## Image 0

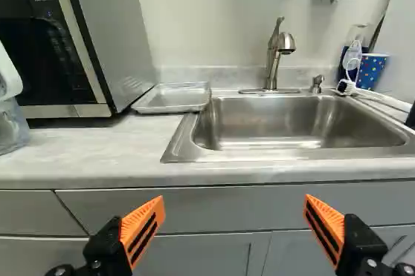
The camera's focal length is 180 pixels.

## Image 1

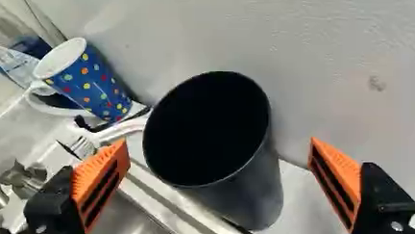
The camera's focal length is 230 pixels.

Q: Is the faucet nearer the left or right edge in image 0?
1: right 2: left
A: 1
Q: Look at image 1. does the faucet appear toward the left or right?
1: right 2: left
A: 2
